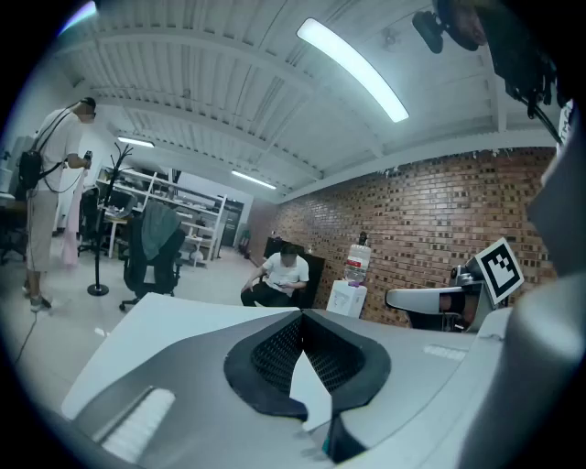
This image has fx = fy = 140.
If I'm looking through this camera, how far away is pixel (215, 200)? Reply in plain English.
In this image, the depth of pixel (215, 200) is roughly 3.34 meters.

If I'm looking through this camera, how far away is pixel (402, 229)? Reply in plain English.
In this image, the depth of pixel (402, 229) is roughly 1.32 meters.

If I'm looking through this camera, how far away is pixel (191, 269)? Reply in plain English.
In this image, the depth of pixel (191, 269) is roughly 2.58 meters.

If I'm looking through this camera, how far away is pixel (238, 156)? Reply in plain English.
In this image, the depth of pixel (238, 156) is roughly 2.97 meters.

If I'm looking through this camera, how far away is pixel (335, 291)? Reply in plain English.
In this image, the depth of pixel (335, 291) is roughly 1.47 meters.

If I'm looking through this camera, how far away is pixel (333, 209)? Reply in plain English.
In this image, the depth of pixel (333, 209) is roughly 2.34 meters.

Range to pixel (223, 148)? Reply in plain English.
The camera depth at pixel (223, 148) is 2.72 meters.

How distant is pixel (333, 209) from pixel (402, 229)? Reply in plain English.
The direct distance between pixel (402, 229) and pixel (333, 209) works out to 1.22 meters.

